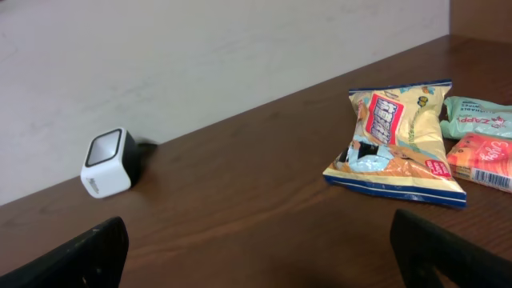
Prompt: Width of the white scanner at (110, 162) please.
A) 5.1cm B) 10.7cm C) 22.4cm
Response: B

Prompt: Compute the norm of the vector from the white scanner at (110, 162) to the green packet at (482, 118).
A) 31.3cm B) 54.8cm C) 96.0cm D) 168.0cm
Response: B

